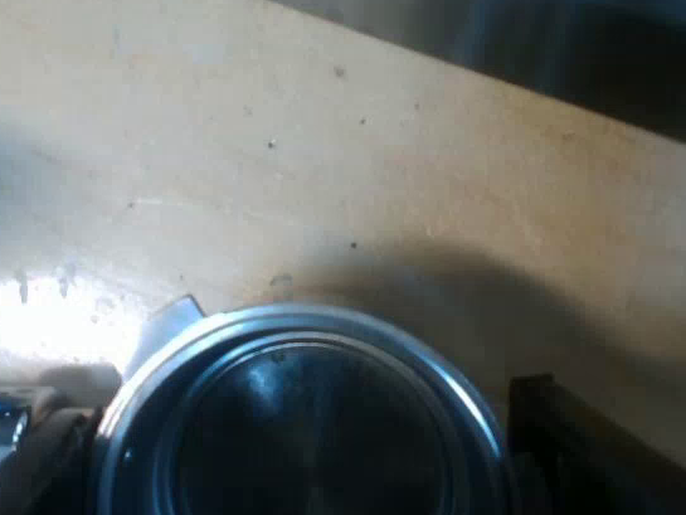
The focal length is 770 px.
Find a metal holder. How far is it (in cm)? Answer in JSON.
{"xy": [297, 322], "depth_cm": 10.6}
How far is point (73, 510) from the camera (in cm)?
9.8
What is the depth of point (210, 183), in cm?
14.5
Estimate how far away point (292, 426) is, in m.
0.120
